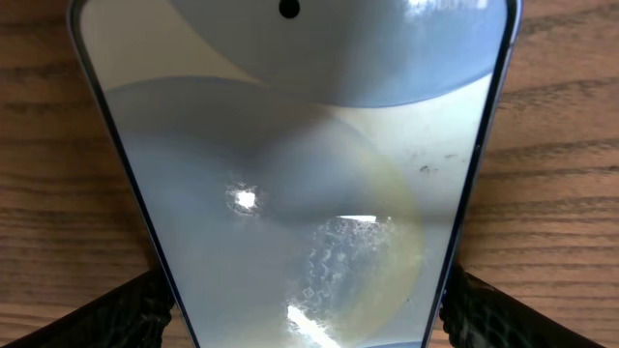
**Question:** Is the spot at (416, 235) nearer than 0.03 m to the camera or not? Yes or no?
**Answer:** no

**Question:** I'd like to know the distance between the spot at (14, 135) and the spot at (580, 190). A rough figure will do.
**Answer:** My estimate is 0.14 m.

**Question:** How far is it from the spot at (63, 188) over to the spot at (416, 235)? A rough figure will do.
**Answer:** Straight line: 0.09 m.

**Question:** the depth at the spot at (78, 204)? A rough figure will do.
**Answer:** That's 0.08 m.

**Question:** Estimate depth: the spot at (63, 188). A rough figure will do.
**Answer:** 0.08 m from the camera.

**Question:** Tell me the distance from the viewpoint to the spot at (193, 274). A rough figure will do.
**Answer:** Maybe 0.08 m.

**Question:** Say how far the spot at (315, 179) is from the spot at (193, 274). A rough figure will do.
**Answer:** Best guess: 0.04 m.

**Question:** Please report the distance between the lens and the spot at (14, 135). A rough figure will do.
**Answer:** Maybe 0.07 m.

